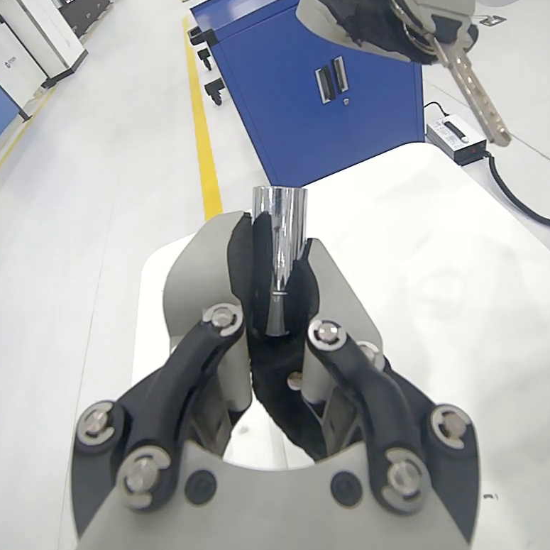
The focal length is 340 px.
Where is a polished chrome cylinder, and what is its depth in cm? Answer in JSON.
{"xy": [286, 204], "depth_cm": 11.5}
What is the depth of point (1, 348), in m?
1.621
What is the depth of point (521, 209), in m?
1.168
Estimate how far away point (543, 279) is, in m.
0.393
